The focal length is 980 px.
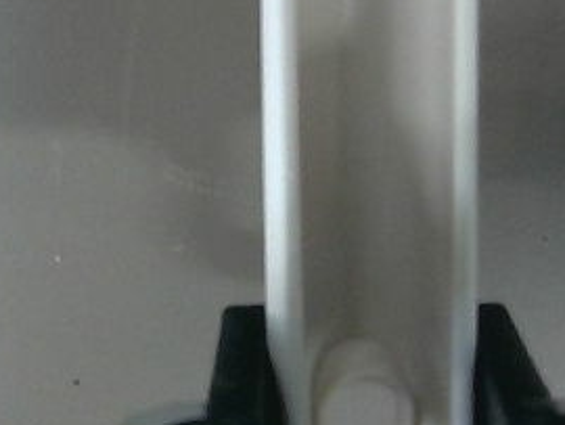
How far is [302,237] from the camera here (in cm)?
14.8

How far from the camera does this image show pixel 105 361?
243mm

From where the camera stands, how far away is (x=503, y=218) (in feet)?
0.758

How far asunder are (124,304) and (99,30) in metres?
0.067

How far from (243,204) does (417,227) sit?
0.086 m

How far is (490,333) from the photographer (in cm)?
14.4

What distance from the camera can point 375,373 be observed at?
152 millimetres

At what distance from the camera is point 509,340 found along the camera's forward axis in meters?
0.143

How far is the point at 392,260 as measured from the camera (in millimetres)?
151

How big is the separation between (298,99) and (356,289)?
3.1cm

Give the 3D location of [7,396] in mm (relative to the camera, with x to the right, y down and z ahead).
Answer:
(-67, 45, 246)

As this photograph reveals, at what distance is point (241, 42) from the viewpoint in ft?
0.702

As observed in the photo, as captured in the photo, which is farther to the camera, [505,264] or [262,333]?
[505,264]

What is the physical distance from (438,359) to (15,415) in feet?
0.451

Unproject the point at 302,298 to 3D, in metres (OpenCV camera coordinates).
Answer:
(0.003, 0.013, 0.148)

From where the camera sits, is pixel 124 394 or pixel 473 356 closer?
pixel 473 356

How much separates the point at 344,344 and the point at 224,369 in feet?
0.084

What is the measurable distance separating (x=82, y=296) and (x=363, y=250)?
10.4 centimetres

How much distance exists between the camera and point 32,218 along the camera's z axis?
229 millimetres

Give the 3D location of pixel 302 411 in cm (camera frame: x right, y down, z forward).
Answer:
(0.3, 2.9, 14.7)
